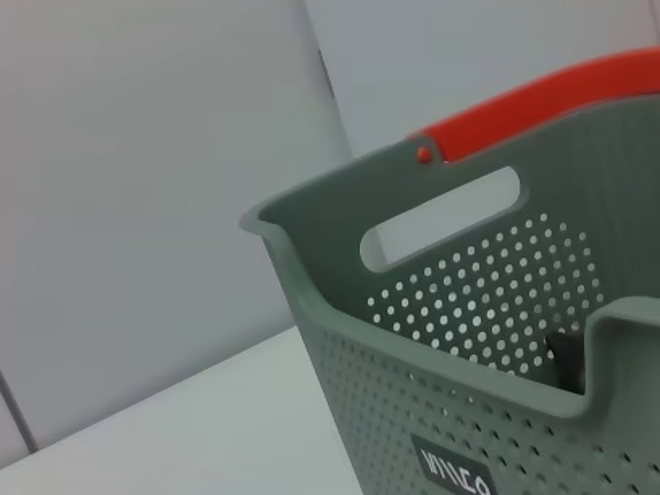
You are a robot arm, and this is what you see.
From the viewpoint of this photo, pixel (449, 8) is 725 millimeters away.
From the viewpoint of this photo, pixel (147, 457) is 754 millimeters away.
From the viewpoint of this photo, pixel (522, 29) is 669 millimeters away.
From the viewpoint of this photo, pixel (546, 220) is 585 millimeters away.
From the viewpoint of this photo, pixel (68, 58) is 821 millimeters away.
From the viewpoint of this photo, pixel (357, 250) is 539 millimeters away.
